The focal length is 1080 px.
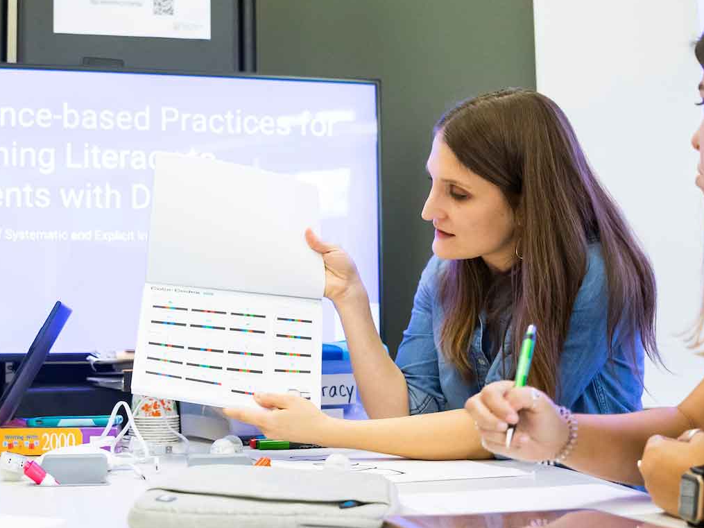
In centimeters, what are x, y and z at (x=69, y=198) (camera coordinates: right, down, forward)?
(-72, -17, 270)

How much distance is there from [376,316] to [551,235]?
991mm

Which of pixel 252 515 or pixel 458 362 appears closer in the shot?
pixel 252 515

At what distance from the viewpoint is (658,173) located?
272 centimetres

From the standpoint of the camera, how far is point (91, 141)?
2.73m

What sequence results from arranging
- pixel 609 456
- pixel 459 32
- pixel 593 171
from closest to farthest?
pixel 609 456
pixel 593 171
pixel 459 32

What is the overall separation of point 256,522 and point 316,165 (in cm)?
194

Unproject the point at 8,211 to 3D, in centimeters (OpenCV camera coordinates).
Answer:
(-86, -13, 265)

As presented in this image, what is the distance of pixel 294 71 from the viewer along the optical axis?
3371 millimetres

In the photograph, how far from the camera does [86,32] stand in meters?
2.82

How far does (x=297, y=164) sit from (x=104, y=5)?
0.66 metres

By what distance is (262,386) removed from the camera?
1.63m

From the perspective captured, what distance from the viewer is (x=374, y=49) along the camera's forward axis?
3.27 m

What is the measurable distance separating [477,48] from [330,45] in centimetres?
46

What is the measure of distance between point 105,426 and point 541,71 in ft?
5.21

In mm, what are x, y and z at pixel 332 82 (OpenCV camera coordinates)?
(-58, -486, 2947)

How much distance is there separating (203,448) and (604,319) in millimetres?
740

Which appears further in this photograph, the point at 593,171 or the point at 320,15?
the point at 320,15

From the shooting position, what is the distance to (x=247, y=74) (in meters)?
2.88

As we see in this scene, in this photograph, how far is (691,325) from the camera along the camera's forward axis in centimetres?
264

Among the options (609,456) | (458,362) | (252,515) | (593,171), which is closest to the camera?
(252,515)

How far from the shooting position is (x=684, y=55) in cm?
272

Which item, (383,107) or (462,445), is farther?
(383,107)
